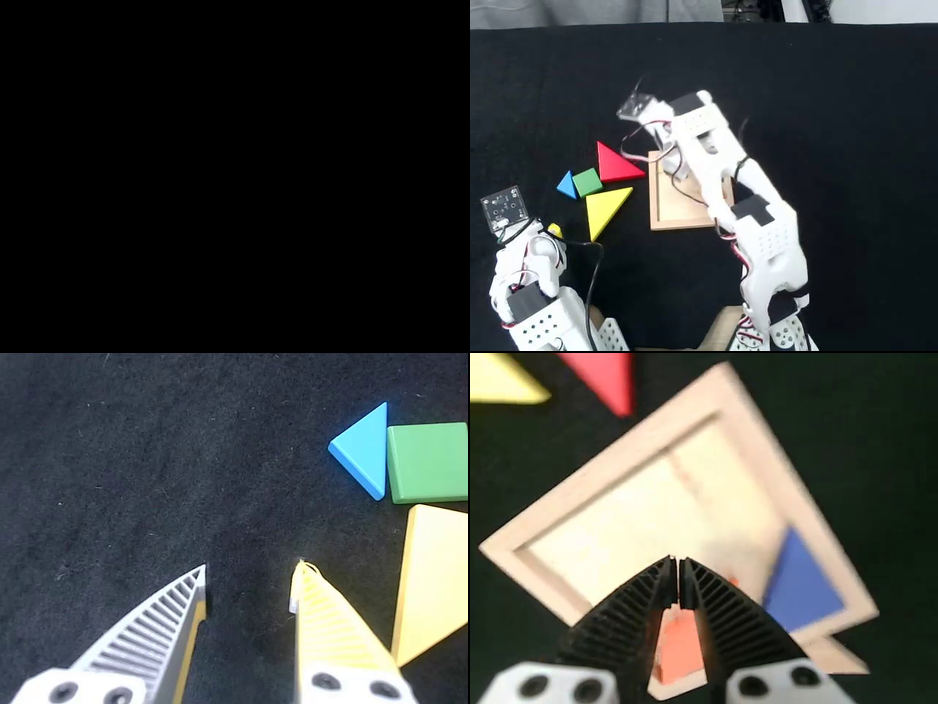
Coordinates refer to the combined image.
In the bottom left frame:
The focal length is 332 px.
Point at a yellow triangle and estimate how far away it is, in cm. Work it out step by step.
Location: (431, 579)
Edges: (427, 649), (445, 508)
Apparent size = sqrt((445 - 427)^2 + (649 - 508)^2) = 142 px
True size: about 5.8 cm
Depth = focal length * true size / apparent size = 332 * 5.8 / 142 = 13.6 cm
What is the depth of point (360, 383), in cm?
16.5
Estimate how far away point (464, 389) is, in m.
0.162
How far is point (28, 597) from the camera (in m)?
0.153
